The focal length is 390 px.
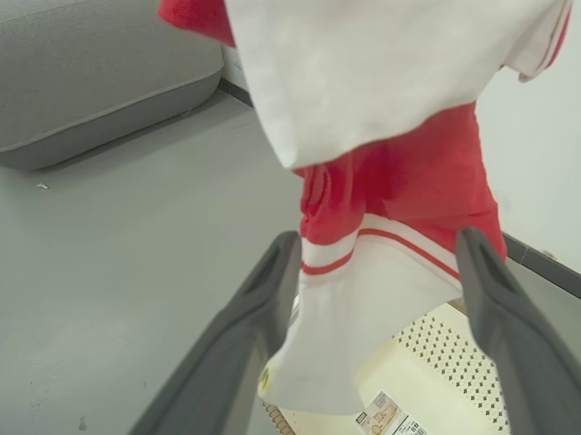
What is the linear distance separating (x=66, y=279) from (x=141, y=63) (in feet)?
1.494

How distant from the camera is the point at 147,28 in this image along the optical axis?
32.56 inches

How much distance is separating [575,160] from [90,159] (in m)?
0.975

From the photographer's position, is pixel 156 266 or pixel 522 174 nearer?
pixel 522 174

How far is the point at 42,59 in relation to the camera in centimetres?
73.1

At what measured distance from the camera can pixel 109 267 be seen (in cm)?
70.4

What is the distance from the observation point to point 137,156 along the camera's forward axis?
3.132 ft

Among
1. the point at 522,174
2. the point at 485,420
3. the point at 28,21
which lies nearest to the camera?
the point at 485,420

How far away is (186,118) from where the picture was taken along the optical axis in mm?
1073

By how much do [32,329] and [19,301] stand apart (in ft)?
0.225

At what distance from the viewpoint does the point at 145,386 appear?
0.542 metres

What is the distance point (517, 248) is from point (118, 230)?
0.729m

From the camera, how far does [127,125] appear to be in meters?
0.911

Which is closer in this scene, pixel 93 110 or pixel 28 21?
pixel 28 21

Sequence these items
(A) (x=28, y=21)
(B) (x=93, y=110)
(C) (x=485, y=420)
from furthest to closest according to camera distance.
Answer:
(B) (x=93, y=110), (A) (x=28, y=21), (C) (x=485, y=420)

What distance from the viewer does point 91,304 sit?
65.1cm

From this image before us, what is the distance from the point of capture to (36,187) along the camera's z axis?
896 millimetres

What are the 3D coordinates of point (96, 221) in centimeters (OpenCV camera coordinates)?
(-35.8, 0.8, 79.1)

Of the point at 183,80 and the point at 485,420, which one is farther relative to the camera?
the point at 183,80

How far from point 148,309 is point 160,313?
0.070 feet

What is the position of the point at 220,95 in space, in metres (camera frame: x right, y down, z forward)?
(-0.193, -0.347, 1.159)

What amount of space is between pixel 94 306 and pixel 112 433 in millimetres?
210

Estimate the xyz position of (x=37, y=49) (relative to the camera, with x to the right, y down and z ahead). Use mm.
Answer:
(-420, -283, 719)
